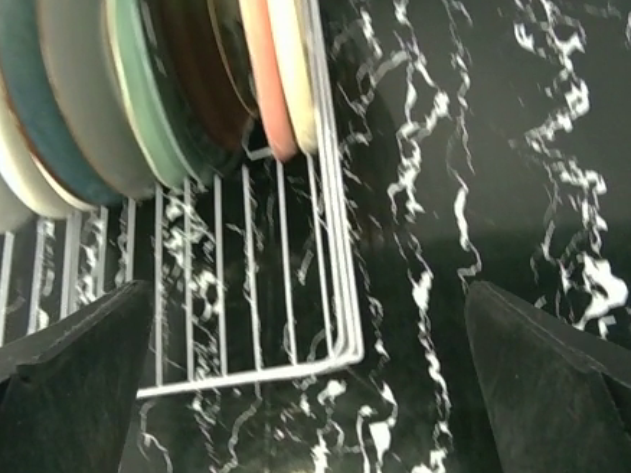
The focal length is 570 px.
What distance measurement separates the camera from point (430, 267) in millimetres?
436

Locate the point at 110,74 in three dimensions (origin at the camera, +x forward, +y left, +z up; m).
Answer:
(0.384, 0.141, 0.112)

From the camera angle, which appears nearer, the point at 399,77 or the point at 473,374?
the point at 473,374

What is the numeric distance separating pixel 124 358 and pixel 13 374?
4.4cm

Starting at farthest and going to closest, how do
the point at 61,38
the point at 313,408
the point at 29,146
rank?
the point at 313,408
the point at 29,146
the point at 61,38

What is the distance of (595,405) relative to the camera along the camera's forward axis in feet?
0.27

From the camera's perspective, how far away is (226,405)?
0.46 metres

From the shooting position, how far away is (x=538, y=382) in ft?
0.34

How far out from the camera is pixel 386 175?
47.3 cm

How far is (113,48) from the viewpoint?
36.4cm

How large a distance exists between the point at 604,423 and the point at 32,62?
402 mm

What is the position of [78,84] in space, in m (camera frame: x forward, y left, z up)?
(0.370, 0.157, 0.101)

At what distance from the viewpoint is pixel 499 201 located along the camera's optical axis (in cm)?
43.3

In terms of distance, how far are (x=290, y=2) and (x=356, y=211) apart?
192mm

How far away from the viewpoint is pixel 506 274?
41.4 centimetres

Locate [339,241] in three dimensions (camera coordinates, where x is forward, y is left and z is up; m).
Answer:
(0.452, -0.019, -0.004)

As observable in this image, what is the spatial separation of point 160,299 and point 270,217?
125mm

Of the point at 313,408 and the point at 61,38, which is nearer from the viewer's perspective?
the point at 61,38

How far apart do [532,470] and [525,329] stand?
27 millimetres

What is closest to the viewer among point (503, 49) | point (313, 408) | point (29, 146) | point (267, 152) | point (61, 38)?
point (61, 38)

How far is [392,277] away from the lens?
443 millimetres

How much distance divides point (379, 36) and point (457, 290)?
252 mm

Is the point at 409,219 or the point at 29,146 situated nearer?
the point at 29,146
